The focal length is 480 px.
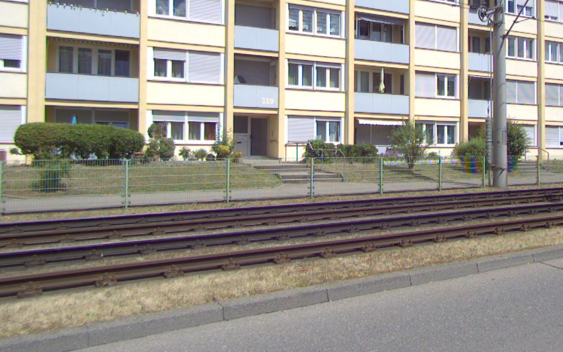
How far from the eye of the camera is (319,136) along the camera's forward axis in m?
24.5

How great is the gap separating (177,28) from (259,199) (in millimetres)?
11418

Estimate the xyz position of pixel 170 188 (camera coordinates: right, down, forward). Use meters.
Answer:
(-3.26, 0.34, 14.66)

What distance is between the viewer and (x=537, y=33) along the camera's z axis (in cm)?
2864

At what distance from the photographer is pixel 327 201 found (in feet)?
41.2

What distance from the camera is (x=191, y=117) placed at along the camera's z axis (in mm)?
21834

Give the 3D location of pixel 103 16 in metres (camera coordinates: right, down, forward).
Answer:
(-7.27, -6.27, 19.91)

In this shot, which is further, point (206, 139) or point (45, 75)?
point (206, 139)

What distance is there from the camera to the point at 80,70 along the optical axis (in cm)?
1979

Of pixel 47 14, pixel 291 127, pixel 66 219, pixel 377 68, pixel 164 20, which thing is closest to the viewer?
pixel 66 219

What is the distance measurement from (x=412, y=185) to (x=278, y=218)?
6989 millimetres

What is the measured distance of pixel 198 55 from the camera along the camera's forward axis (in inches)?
854

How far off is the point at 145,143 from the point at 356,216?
11.4 metres

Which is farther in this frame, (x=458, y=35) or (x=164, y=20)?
(x=458, y=35)

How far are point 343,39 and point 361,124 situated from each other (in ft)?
14.9

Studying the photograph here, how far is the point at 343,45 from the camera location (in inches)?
949

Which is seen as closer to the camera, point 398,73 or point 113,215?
point 113,215

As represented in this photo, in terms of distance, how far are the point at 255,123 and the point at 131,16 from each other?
23.8 ft

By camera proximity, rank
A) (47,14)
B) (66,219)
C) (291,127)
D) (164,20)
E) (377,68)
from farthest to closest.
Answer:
(377,68) > (291,127) > (164,20) > (47,14) > (66,219)

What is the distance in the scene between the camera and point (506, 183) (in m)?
17.2

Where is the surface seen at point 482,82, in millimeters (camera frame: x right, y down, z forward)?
(12414, -5526, 28616)

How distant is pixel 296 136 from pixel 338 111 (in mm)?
2625

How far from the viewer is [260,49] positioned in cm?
2240
